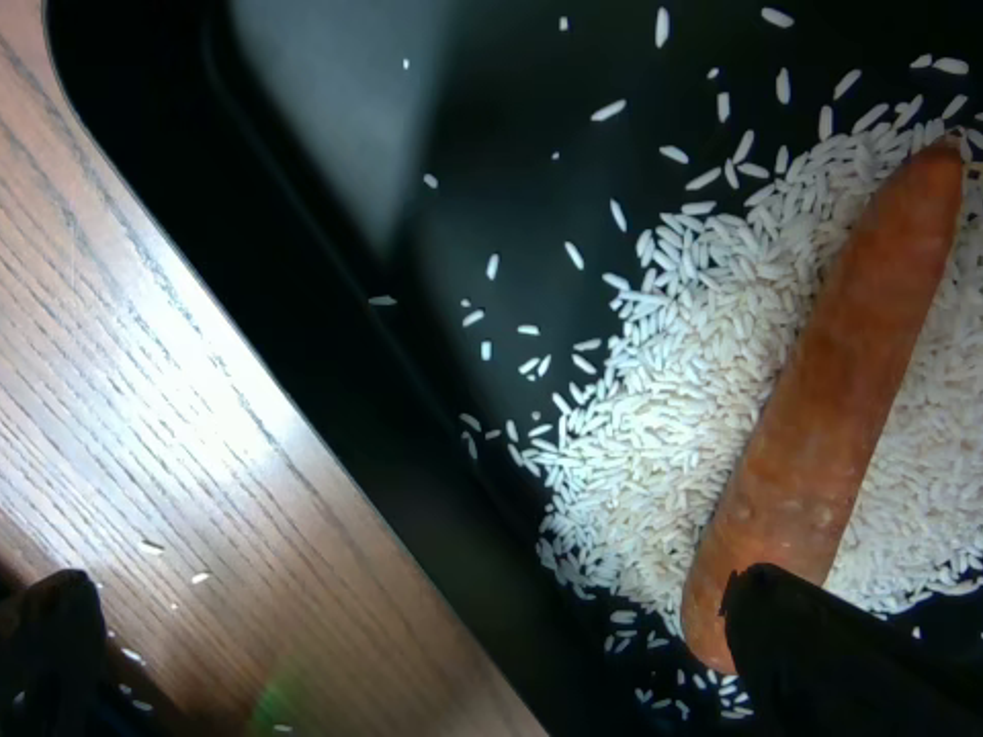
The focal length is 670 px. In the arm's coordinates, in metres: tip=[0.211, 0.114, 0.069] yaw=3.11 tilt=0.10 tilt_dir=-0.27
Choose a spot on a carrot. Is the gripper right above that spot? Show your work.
Carrot: at (779, 523)
Where the gripper would land: (438, 370)
Gap right in the picture ≈ 0.080 m
Gap up in the picture ≈ -0.022 m
Picture right, in the arm's axes = (cos(yaw), sin(yaw)) = (cos(3.11), sin(3.11)) = (-1.000, 0.032)
Picture up, in the arm's axes = (-sin(yaw), cos(yaw)) = (-0.032, -1.000)
Move = gap right × picture right + gap up × picture up = 0.080 × (-1.000, 0.032) + (-0.022) × (-0.032, -1.000) = (-0.079, 0.025) m
Goal = tip + move = (0.211, 0.114) + (-0.079, 0.025) = (0.132, 0.139) m
Length of the move = √((-0.079)² + 0.025²) = 0.083 m
Lined up (within 0.02 m)? 0.083 ≥ 0.02, so no
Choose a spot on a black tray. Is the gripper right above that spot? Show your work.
Black tray: at (269, 125)
Where the gripper would land: (438, 370)
Gap right in the picture ≈ -0.039 m
Gap up in the picture ≈ 0.058 m
Picture right, in the arm's axes = (cos(yaw), sin(yaw)) = (cos(3.11), sin(3.11)) = (-1.000, 0.032)
Picture up, in the arm's axes = (-sin(yaw), cos(yaw)) = (-0.032, -1.000)
Move = gap right × picture right + gap up × picture up = -0.039 × (-1.000, 0.032) + 0.058 × (-0.032, -1.000) = (0.037, -0.059) m
Goal = tip + move = (0.211, 0.114) + (0.037, -0.059) = (0.248, 0.055) m
Length of the move = √(0.037² + (-0.059)²) = 0.070 m
Lined up (within 0.02 m)? 0.070 ≥ 0.02, so no
